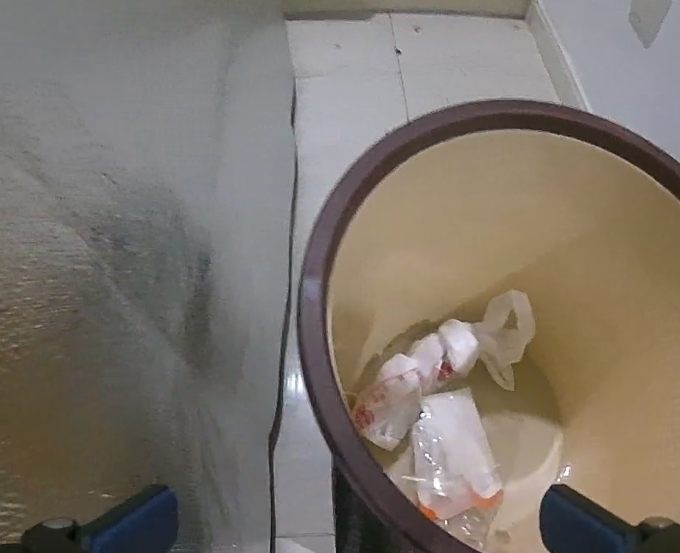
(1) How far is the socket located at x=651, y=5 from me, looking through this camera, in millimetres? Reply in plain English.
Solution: Looking through the camera, the socket located at x=651, y=5 is about 649 millimetres away.
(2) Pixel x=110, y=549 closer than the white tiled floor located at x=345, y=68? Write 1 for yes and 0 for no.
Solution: 1
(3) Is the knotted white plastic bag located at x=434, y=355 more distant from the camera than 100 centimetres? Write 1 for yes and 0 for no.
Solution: 0
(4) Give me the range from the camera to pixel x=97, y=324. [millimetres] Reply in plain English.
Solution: From where the picture was taken, pixel x=97, y=324 is about 223 millimetres away.
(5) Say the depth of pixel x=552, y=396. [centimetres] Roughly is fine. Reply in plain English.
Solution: Along the camera's viewing axis, pixel x=552, y=396 is 48 centimetres out.
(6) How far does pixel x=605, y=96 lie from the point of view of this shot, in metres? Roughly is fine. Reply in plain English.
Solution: From the lens, pixel x=605, y=96 is about 0.83 metres away.
